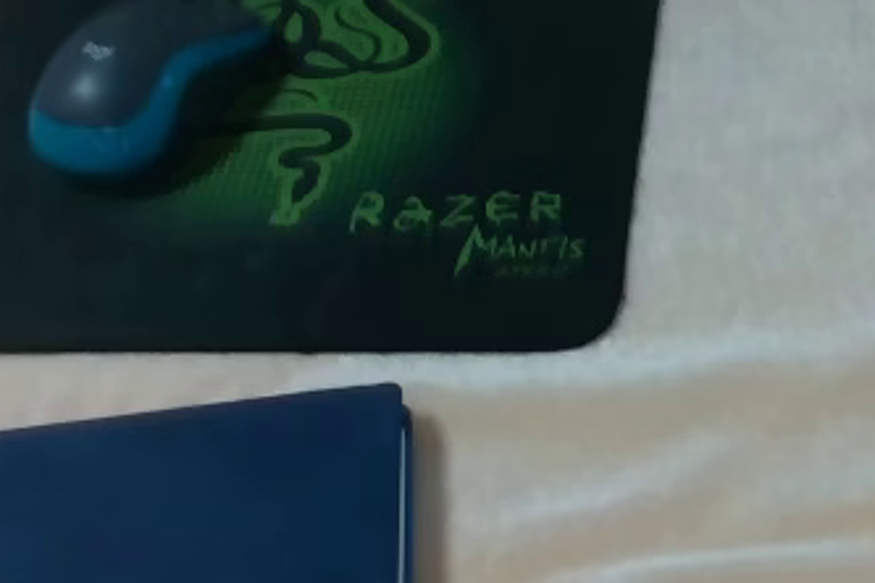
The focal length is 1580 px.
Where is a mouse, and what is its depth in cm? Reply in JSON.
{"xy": [114, 108], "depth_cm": 54.6}
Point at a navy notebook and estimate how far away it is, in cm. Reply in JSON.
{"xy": [224, 550], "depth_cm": 43.1}
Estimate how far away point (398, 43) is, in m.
0.608
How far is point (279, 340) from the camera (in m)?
0.505
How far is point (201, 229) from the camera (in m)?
0.543
